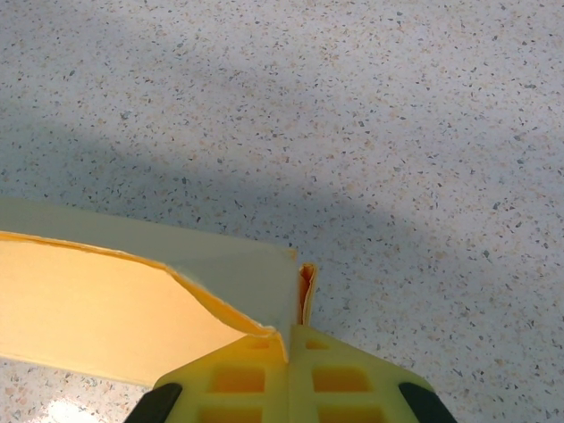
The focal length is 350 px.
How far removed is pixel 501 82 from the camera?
0.242 meters

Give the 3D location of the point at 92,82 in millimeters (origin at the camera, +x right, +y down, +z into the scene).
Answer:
(-144, -98, 265)

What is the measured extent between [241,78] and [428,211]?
0.160 meters

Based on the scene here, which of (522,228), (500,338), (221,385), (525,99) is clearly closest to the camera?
(221,385)

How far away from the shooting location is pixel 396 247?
0.673 feet

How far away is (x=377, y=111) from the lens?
9.42 inches

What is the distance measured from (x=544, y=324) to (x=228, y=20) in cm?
29.7

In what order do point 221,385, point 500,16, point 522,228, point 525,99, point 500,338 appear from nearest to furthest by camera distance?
point 221,385 < point 500,338 < point 522,228 < point 525,99 < point 500,16

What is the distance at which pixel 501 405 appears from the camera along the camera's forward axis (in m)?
0.173

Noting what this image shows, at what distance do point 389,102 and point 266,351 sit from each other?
21.1 centimetres

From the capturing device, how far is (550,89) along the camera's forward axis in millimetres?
237

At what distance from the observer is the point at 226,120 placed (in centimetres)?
24.4

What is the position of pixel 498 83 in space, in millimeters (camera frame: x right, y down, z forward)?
(151, -89, 241)

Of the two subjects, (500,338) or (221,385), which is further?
(500,338)

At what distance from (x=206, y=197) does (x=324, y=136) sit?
88 mm

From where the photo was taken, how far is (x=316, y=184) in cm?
22.3

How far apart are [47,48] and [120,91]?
3.21 inches

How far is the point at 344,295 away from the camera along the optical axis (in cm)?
19.7

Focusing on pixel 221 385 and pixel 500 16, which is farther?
pixel 500 16

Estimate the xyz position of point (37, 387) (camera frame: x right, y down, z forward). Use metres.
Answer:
(-0.134, 0.097, 0.190)

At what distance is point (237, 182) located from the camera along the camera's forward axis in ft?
0.745

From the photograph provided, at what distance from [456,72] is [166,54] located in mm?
215

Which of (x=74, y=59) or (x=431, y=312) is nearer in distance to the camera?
(x=431, y=312)
